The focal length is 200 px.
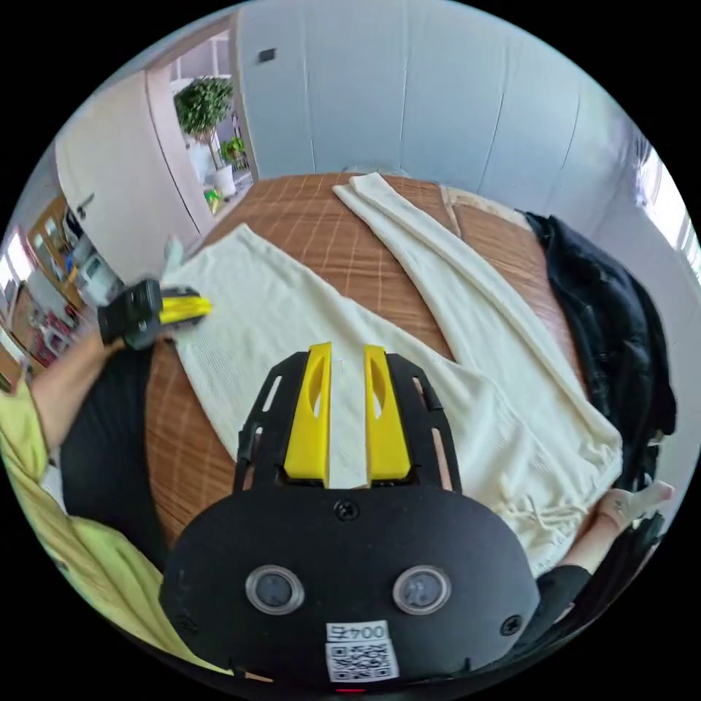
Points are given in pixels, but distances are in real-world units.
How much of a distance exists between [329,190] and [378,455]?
693 millimetres

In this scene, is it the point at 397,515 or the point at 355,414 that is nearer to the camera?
the point at 397,515

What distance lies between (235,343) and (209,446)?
17.2 centimetres

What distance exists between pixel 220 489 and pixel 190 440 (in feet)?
0.312

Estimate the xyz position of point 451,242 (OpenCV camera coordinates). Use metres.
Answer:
(0.225, -0.261, 0.393)

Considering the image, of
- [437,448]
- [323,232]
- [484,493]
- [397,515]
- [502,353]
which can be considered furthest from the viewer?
[323,232]

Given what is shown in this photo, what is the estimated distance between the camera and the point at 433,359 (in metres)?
0.280

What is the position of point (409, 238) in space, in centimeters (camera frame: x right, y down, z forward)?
(12.0, -25.2, 38.5)

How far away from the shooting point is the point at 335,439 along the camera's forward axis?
244mm

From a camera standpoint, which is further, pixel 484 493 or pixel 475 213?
pixel 475 213

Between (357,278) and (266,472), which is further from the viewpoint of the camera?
(357,278)

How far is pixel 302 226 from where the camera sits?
0.426 metres

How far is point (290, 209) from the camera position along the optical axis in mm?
462

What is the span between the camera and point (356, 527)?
41 mm

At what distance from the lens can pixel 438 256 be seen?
36.3 centimetres

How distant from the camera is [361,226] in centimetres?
41.9

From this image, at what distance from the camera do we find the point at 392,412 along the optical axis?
0.258 ft

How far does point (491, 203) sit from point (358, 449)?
2.860ft

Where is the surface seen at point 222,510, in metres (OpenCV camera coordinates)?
(-0.037, 0.043, 0.041)

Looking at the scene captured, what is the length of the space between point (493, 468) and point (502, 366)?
155mm

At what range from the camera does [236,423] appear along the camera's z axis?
0.852 feet

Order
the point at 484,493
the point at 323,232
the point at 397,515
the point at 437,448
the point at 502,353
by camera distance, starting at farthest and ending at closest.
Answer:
the point at 323,232 > the point at 502,353 > the point at 484,493 > the point at 437,448 > the point at 397,515

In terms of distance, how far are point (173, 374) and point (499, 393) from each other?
0.545 m
